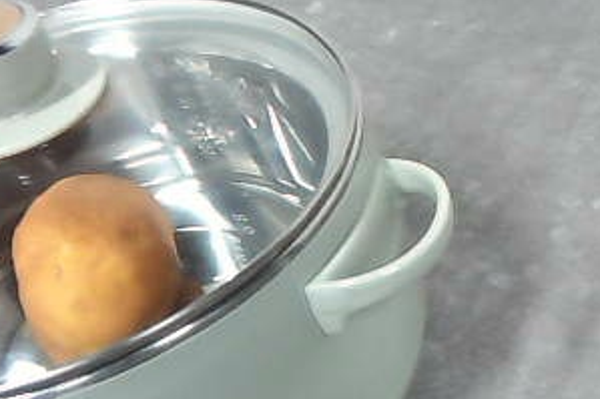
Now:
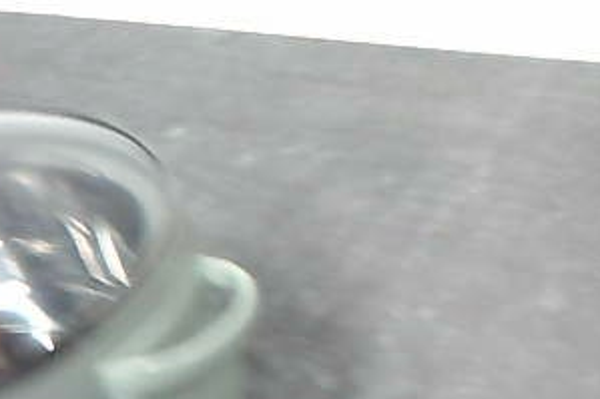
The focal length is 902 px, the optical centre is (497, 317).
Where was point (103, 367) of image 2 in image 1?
[308, 286]
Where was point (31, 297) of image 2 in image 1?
[203, 194]
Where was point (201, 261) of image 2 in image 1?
[390, 165]
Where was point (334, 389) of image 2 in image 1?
[510, 290]
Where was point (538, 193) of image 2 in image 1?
out of view
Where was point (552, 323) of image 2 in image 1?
out of view
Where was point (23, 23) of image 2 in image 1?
out of view
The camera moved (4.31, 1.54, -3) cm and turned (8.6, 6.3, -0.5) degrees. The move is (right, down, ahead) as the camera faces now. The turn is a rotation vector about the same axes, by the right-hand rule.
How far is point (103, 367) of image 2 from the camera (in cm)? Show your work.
In image 1: (308, 286)
Lens distortion: small
Without the rotation = (308, 286) rotated by (-8.6, -6.3, 0.5) degrees = (200, 421)
Disparity in x = 200 - 103 = 97 px
Pixels from centre = 200 - 497 = -297 px
Depth = (focal length * move right - pixels from centre * move ahead) / disparity = (902 * 4.31 - (-297) * (-3)) / 97 = (3887.62 - 891) / 97 = 2996.62 / 97 = 30.9 cm
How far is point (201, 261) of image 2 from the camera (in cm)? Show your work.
In image 1: (390, 165)
Lens distortion: small
Without the rotation = (390, 165) rotated by (-8.6, -6.3, 0.5) degrees = (291, 299)
Disparity in x = 291 - 201 = 90 px
Pixels from centre = 291 - 497 = -206 px
Depth = (focal length * move right - pixels from centre * move ahead) / disparity = (902 * 4.31 - (-206) * (-3)) / 90 = (3887.62 - 618) / 90 = 3269.62 / 90 = 36.3 cm
